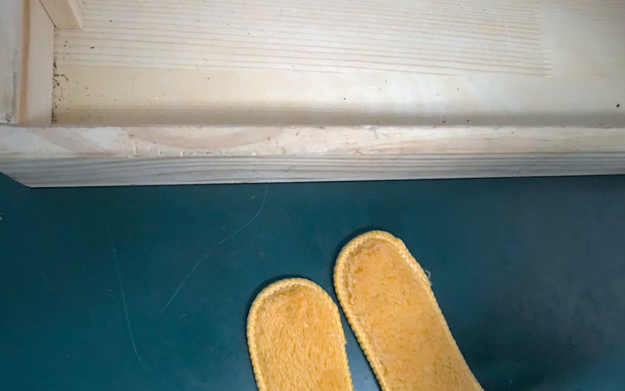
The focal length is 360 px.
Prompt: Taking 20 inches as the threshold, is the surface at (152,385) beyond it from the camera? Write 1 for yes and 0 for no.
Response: 0

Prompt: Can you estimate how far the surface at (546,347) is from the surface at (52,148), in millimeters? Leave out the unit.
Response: 327

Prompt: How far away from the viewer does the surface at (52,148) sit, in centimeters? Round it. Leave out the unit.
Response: 16

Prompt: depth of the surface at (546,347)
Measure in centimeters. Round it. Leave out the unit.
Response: 27

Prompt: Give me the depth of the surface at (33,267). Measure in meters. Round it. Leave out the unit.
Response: 0.19

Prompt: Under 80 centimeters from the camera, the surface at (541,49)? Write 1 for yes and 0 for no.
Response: 1

